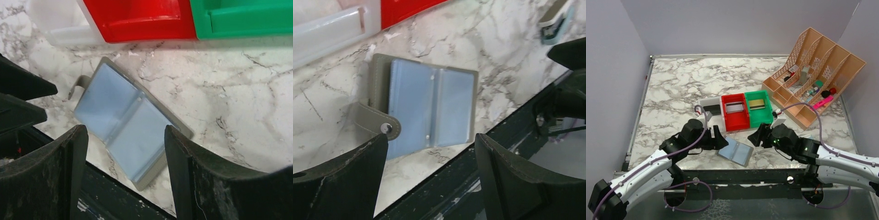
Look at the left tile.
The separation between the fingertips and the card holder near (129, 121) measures 12.8cm.
